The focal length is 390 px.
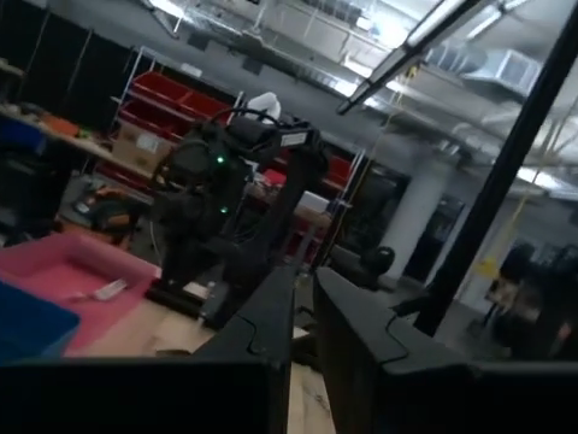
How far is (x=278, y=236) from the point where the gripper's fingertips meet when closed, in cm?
66.9

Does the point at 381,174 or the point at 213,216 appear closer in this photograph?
the point at 213,216

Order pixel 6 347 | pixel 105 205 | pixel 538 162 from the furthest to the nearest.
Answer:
1. pixel 538 162
2. pixel 105 205
3. pixel 6 347

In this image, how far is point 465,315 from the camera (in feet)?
13.913

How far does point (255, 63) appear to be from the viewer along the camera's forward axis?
445.7 centimetres

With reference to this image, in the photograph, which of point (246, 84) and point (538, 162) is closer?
point (538, 162)

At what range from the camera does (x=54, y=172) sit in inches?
109.64

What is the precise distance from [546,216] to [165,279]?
4395 mm

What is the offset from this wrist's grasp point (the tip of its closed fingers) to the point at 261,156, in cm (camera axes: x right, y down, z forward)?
(-4.6, -10.8, 45.6)

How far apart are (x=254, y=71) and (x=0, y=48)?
2548 millimetres

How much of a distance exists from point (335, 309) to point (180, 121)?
361.0 cm

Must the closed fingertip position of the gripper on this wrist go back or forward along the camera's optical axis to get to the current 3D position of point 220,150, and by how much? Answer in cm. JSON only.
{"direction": "forward", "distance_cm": 39.5}

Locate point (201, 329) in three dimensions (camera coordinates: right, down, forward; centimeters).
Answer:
(-16.8, 21.6, 73.9)

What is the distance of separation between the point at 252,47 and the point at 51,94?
2.154 m

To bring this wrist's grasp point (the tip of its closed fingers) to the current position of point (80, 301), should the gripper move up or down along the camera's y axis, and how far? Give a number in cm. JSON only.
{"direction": "down", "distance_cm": 12.2}

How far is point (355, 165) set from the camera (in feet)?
13.786

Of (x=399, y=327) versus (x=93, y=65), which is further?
(x=93, y=65)

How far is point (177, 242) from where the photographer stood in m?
0.563

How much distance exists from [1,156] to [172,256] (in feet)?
9.144

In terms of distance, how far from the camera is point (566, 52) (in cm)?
71.9

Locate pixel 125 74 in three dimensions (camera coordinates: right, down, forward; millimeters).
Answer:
(-1695, -1480, 3979)

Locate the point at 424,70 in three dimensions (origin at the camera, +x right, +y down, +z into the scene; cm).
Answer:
(133.9, -145.0, 391.2)

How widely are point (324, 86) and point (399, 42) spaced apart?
102.8cm

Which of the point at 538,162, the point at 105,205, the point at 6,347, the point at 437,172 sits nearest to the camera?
the point at 6,347

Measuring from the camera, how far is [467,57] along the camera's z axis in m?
3.134

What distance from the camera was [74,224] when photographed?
2.342 metres

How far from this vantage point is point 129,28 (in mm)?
4389
